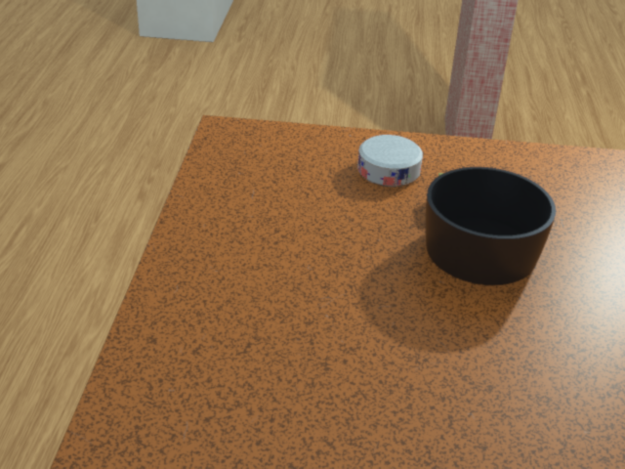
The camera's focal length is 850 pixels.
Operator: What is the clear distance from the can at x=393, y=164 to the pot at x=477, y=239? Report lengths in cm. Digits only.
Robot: 8.5
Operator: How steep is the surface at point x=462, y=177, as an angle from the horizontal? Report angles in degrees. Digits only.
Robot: 87
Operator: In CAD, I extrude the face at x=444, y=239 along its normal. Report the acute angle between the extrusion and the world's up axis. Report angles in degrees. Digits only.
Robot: 85
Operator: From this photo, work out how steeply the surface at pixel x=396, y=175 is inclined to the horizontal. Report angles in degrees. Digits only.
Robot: 90
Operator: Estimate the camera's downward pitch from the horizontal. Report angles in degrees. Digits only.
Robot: 36
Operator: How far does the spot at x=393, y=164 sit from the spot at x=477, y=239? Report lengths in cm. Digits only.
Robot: 21.7
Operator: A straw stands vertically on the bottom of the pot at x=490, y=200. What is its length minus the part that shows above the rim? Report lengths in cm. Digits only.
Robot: 6.8
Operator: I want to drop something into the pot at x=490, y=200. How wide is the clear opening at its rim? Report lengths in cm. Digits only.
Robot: 13.8
